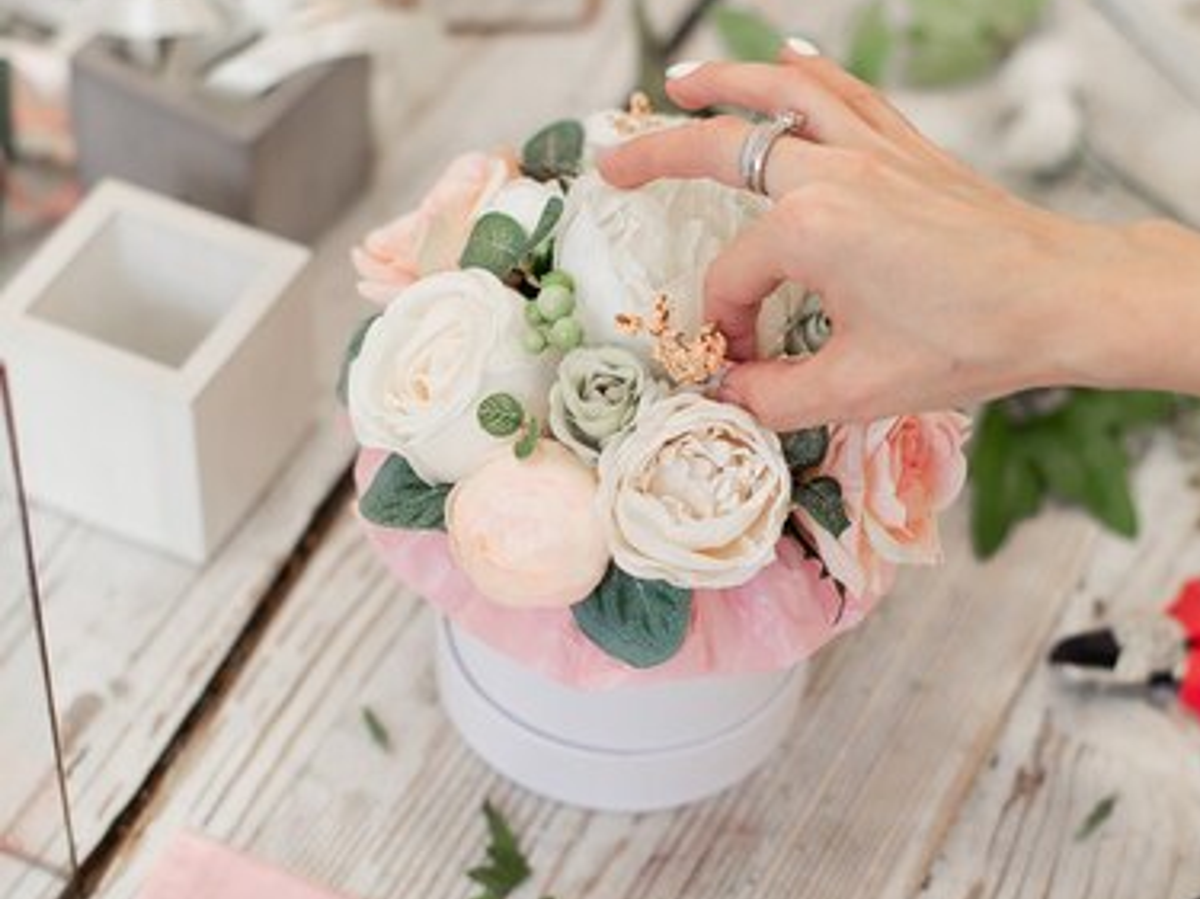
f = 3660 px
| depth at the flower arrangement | 104.1 centimeters |
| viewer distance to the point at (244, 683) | 118.5 centimeters |
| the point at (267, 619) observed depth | 120.6 centimeters |
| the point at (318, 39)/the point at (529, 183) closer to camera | The point at (529, 183) |
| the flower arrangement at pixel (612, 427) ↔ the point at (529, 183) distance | 9.2 centimeters |
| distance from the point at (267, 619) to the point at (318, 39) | 21.4 centimeters |
